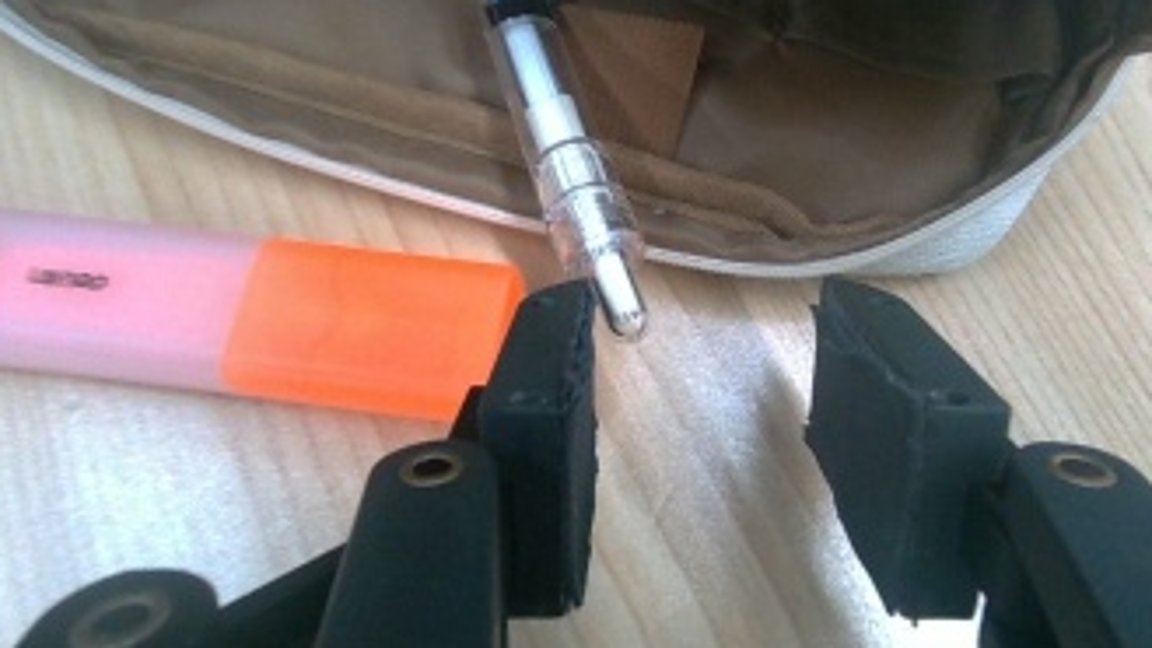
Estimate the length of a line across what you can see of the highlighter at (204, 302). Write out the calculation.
Actual size ~ 2.3 cm
Edge pixels: (195, 385), (212, 235)
Size in pixels = sqrt((212 - 195)**2 + (385 - 235)**2) = 151 px
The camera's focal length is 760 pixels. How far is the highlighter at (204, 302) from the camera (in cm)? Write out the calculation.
Distance from the camera = focal length * actual size / size in pixels = 760 * 2.3 / 151 = 11.6 cm
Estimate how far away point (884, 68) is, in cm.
13.3
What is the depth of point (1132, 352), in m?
0.124
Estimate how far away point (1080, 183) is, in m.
0.136
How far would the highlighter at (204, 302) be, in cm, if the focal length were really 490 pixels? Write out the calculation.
Distance from the camera = focal length * actual size / size in pixels = 490 * 2.3 / 151 = 7.5 cm
